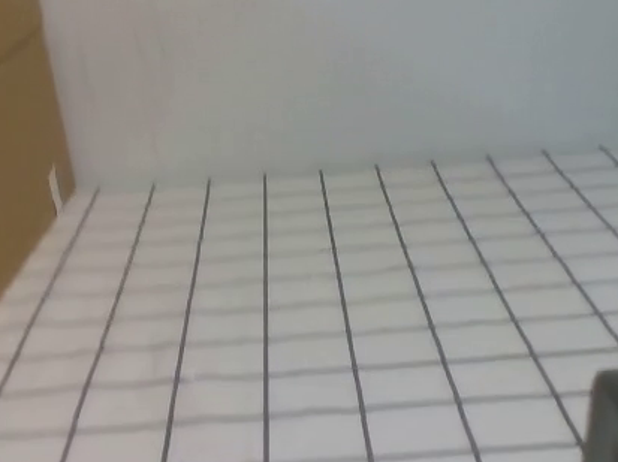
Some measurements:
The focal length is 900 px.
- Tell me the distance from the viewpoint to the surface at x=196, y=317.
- 55.6 cm
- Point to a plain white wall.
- x=437, y=27
